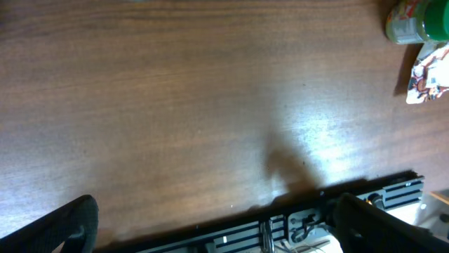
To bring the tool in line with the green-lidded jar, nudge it right.
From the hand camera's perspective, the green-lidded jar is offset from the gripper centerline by three inches up.
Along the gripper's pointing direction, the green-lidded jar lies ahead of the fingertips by eleven inches.
